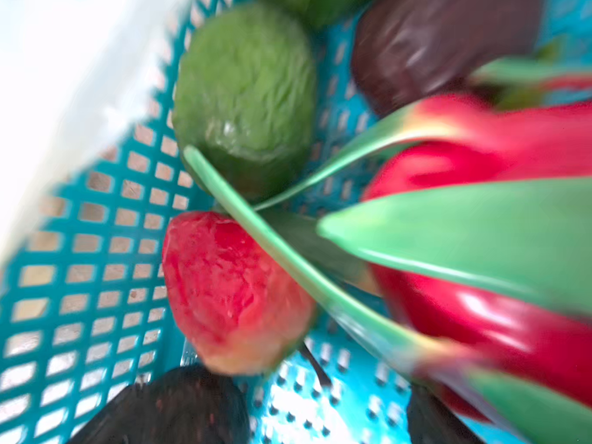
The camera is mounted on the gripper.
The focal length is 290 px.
Operator: If you use the red fruit near (243,312) as a reference, is the dark oval fruit near (460,14) on the left or the right in the photo?
Robot: Right
Operator: In the image, should the dark oval fruit near (460,14) move up or down to reach the red fruit near (243,312)?
Robot: Down
Operator: left or right: which way does the basket near (99,287) go to reach the dark oval fruit near (460,14)?
Robot: Right
Operator: Does the green fruit near (246,88) fall inside a 60 millimeters radius around the gripper's fingertips?
Robot: Nope
Operator: Which way in the image should the gripper move, vertically, to back off from the basket near (99,287)? Reply with up or down.
Robot: Down
